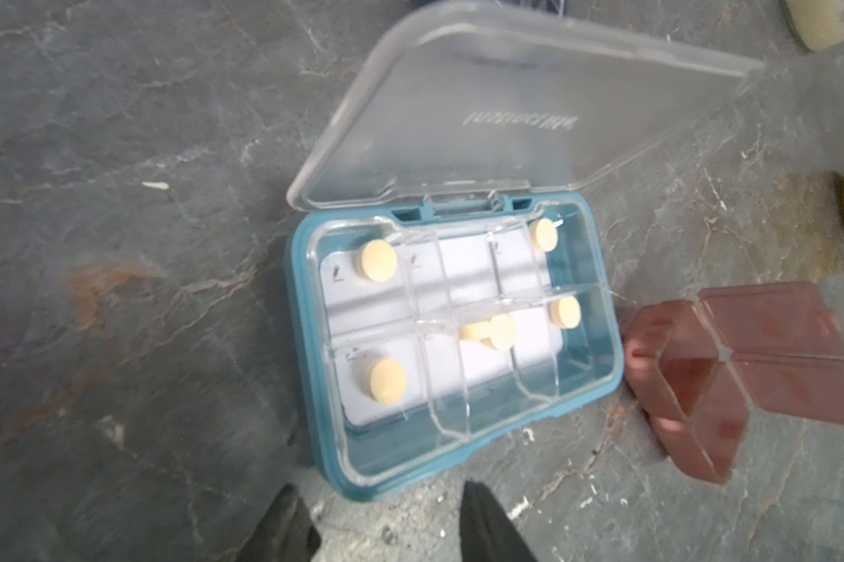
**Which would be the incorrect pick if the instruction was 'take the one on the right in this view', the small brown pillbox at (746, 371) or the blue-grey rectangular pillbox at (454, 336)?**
the blue-grey rectangular pillbox

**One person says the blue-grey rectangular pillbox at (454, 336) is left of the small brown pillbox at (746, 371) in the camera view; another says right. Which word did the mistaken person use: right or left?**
right

